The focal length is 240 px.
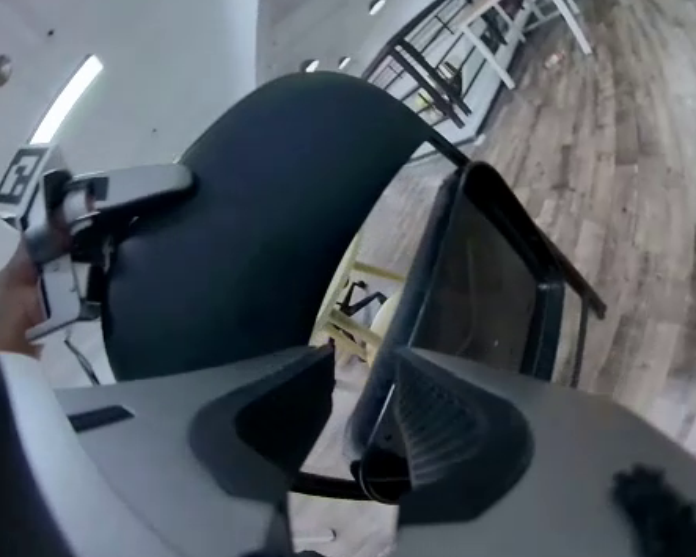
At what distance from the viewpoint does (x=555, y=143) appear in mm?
827

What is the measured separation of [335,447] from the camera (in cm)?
122.6

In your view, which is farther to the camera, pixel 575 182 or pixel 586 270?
pixel 575 182

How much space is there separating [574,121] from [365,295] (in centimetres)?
173.7

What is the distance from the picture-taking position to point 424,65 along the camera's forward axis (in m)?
1.271

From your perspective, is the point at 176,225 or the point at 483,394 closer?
the point at 483,394

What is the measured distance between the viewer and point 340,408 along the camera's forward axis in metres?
1.370

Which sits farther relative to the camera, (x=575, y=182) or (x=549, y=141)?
(x=549, y=141)

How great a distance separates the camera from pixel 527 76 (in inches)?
46.15

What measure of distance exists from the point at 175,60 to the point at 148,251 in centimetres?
484.6

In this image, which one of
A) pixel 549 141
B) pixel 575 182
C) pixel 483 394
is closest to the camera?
pixel 483 394

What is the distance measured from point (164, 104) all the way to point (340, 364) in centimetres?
517.4

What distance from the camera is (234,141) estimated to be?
0.184 m

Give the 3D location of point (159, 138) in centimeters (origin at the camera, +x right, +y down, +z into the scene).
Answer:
(-381.8, -254.3, 348.4)

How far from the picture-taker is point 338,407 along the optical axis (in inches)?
54.73

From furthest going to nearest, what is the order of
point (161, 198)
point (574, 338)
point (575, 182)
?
point (575, 182)
point (574, 338)
point (161, 198)

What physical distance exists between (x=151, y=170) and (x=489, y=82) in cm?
259.5

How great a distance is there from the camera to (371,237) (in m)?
2.220

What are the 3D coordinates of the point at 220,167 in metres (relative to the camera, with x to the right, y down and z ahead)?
(-0.114, -0.093, 0.180)

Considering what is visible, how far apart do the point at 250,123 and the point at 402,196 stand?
2067 millimetres

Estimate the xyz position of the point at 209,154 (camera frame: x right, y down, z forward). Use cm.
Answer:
(-12.8, -10.6, 17.8)

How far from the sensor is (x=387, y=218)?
212.7 cm

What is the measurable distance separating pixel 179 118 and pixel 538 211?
5796mm
